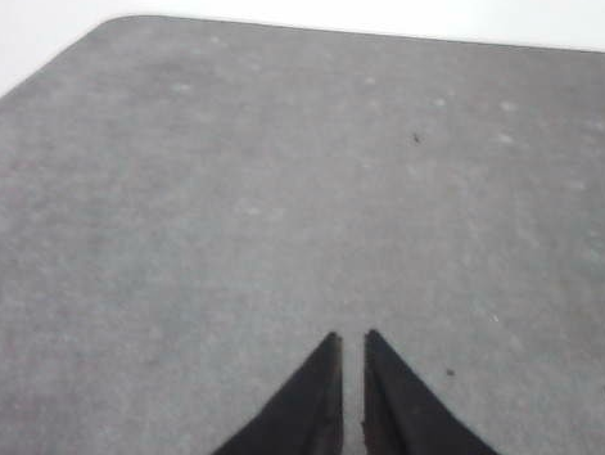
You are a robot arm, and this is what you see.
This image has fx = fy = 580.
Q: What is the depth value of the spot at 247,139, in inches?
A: 18.0 inches or so.
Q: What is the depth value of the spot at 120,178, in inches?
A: 15.9 inches or so.
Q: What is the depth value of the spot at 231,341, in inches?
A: 11.3 inches or so.
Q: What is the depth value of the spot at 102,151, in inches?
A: 17.1 inches or so.
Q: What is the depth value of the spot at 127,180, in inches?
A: 15.8 inches or so.
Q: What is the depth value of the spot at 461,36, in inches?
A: 26.8 inches or so.
